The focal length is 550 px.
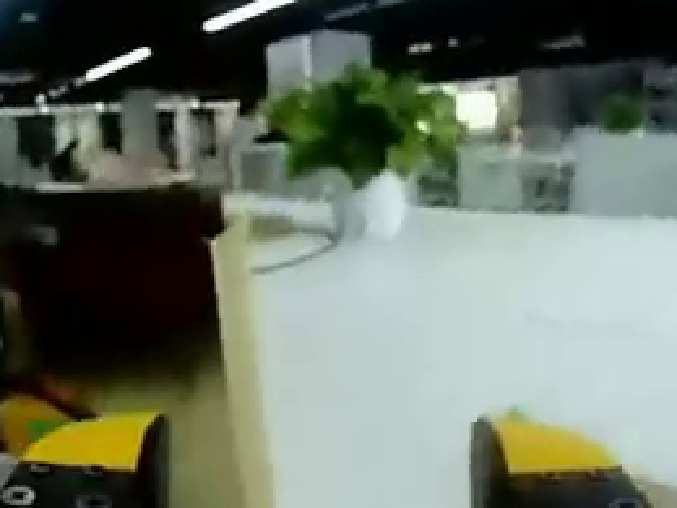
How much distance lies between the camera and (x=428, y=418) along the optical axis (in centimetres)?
36.8

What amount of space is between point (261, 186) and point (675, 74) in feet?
13.63

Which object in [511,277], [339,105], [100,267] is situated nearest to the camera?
[100,267]

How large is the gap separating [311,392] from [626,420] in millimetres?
234

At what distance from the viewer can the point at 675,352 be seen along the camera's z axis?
15.94 inches

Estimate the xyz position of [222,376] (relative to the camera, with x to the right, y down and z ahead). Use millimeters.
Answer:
(-45, 49, 212)

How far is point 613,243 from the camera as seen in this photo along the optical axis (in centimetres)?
82.2

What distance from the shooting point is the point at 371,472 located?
0.31 meters

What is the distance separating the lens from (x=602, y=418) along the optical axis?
0.33m

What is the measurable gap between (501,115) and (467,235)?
484.5cm

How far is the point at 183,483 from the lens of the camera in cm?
22.8

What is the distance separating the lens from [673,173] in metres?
1.02

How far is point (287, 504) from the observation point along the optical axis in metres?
0.28

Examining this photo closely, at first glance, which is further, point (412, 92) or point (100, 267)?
point (412, 92)

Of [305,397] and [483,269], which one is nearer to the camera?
[305,397]

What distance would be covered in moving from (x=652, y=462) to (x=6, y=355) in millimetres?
352

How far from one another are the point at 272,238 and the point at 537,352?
70.3cm

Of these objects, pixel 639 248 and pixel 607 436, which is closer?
pixel 607 436

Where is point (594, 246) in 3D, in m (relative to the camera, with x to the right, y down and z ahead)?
(0.415, -0.002, 0.831)

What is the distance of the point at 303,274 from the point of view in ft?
2.60

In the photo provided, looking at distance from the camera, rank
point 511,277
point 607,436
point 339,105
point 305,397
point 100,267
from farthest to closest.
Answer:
point 339,105, point 511,277, point 305,397, point 607,436, point 100,267

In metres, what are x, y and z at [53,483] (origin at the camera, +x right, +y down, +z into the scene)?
(-0.048, 0.042, 0.082)

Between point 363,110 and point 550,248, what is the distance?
0.39 m
